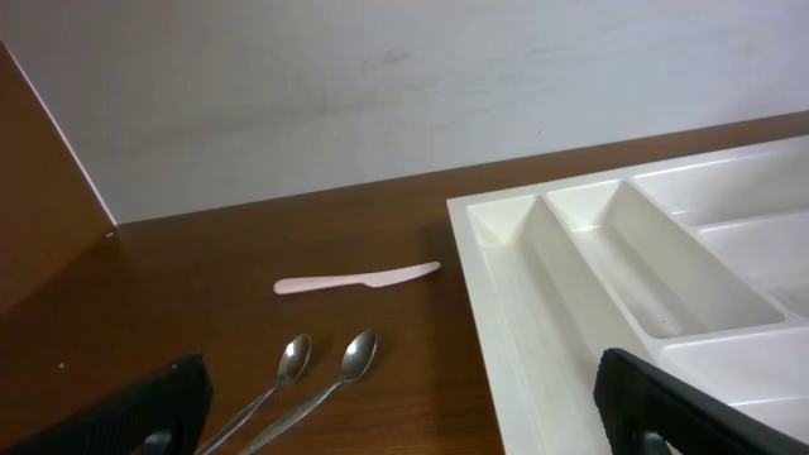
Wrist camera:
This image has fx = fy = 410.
Query: In gripper-forward terms, how far away is the pale plastic knife from the tips (centimeters)? Number only.
Result: 27.7
Query: After a 20 centimetres push forward along its pointing axis, is the end effector still shy of the spoon at [358, 358]? Reply YES or NO.
Result: NO
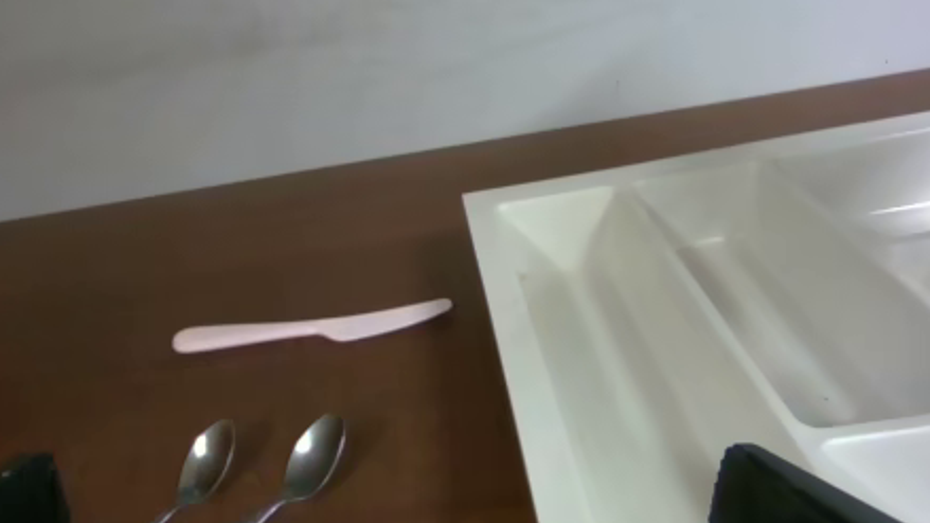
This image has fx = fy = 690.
Query: In gripper-forward terms, how far away is the pale plastic knife from the tips (centimeters)? Number only.
Result: 27.6
Query: After a 30 centimetres push forward along its pointing axis, is the end effector still shy of the spoon at [210, 452]? Reply YES or NO.
Result: NO
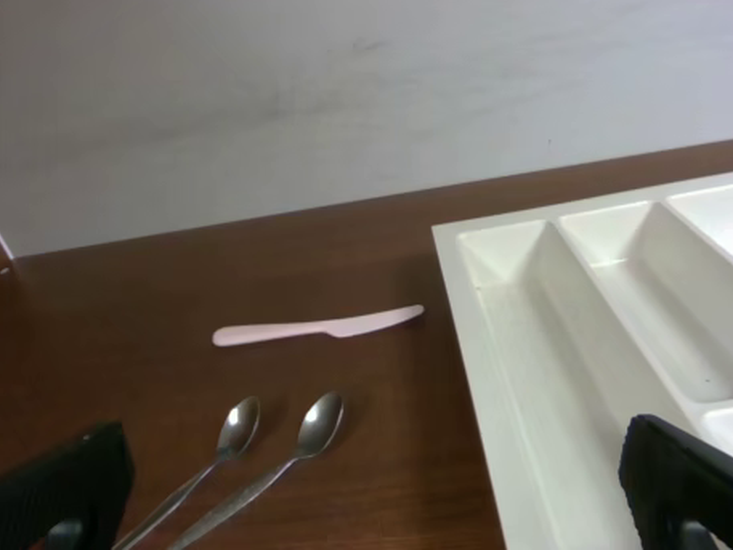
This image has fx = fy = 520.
Query: In gripper-forward terms, how far away is the spoon at [323, 416] from the tips (centimeters)? Number only.
Result: 17.1
Query: After a 70 centimetres push forward along its pointing axis, is the end effector still shy of the pale plastic knife? Reply YES or NO.
Result: NO
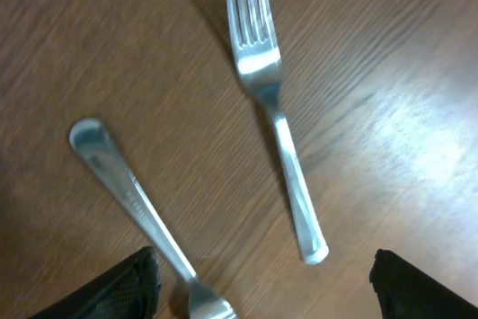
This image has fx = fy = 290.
Query: In gripper-forward terms, how far away is the metal fork at [252, 31] from the tips (centimeters)? Number only.
Result: 11.1
Query: After a 5 centimetres push forward along its pointing axis, is the end effector still shy of the spoon? Reply YES or NO.
Result: YES
